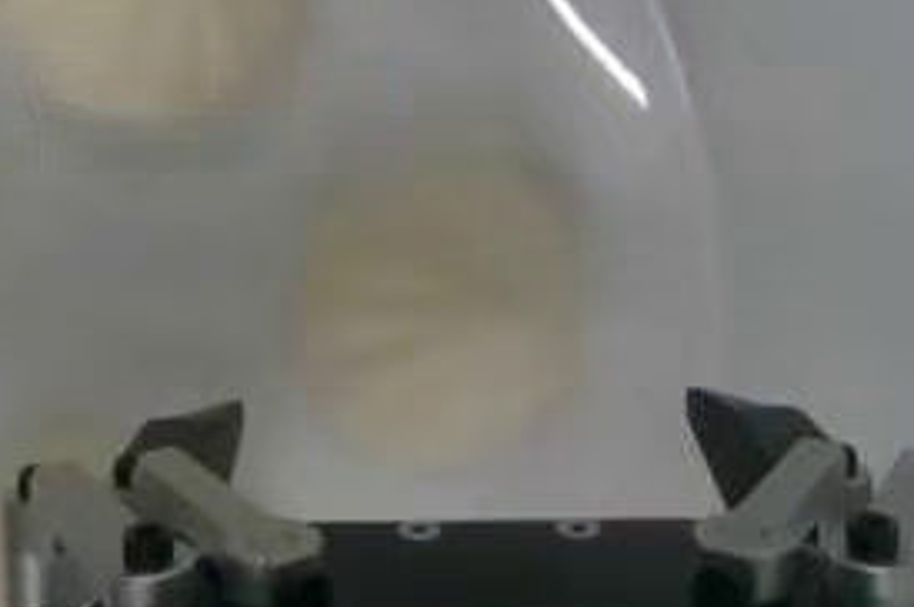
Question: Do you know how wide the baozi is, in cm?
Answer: 7.7

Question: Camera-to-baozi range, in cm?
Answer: 29.6

